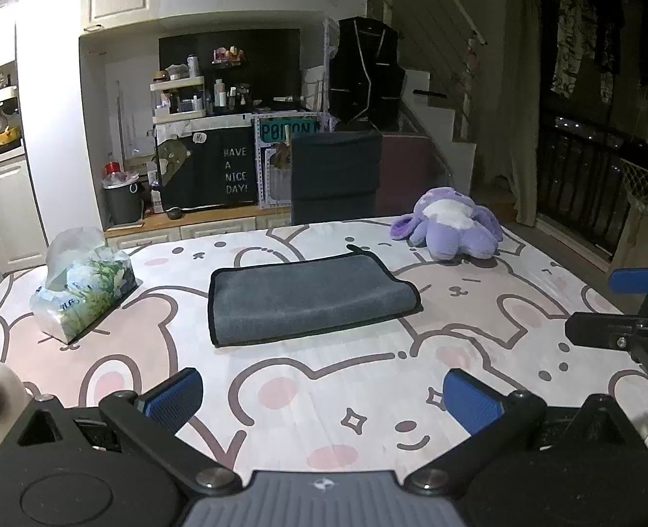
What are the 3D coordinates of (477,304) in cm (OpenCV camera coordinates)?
(24.8, 6.3, 55.1)

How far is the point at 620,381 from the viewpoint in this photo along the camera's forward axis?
37.8 cm

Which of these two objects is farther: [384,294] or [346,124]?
[346,124]

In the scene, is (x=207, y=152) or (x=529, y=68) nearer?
(x=207, y=152)

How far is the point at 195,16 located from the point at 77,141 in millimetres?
972

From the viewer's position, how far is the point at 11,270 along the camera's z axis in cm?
184.9

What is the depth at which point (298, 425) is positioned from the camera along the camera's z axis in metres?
0.352

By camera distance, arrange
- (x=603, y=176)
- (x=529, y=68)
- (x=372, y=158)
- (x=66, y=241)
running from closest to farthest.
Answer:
(x=66, y=241)
(x=372, y=158)
(x=603, y=176)
(x=529, y=68)

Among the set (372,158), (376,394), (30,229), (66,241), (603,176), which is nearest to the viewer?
(376,394)

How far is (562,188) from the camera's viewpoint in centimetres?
256.3

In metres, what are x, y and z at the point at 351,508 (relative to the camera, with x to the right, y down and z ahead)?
(0.005, 0.040, 0.050)

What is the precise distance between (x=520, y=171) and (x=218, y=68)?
2.501 metres

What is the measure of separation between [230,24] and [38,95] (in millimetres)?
1273

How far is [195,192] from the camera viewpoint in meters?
2.157

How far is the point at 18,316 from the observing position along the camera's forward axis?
0.477 m

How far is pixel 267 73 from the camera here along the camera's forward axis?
2.237 meters

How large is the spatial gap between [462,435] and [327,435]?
0.145 meters

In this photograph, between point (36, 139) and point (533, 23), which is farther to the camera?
point (533, 23)

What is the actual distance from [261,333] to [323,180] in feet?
3.351

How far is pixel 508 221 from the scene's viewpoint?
9.382ft

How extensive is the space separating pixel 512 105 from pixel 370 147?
6.993 ft

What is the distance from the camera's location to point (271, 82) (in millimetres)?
2278

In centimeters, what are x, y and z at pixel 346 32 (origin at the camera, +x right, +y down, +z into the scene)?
(13.1, -134.4, 181.8)
